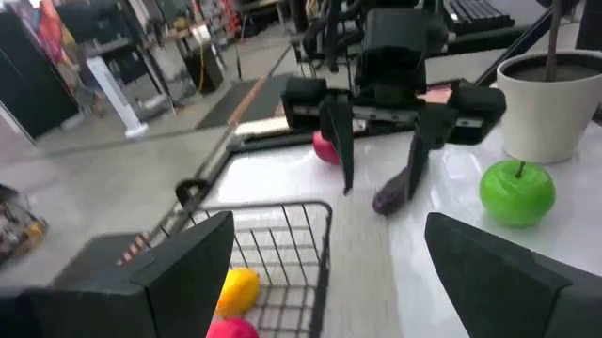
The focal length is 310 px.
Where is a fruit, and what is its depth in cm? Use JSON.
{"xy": [517, 192], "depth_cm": 35.3}
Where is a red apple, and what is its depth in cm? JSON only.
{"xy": [324, 149], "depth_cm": 56.7}
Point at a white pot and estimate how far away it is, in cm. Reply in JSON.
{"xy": [546, 118], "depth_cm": 41.5}
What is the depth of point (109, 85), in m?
3.479
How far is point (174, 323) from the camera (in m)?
0.067
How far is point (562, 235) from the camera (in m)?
0.358
